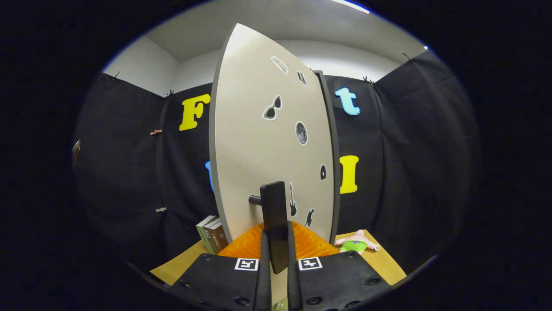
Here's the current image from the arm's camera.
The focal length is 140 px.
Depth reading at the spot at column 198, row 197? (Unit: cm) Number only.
80
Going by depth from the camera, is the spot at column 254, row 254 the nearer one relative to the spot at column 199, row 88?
yep
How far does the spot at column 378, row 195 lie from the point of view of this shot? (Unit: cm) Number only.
82
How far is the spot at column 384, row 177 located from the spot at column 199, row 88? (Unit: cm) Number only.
156
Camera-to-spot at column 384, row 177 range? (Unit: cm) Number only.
82
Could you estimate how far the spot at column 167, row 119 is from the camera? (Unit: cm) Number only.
78
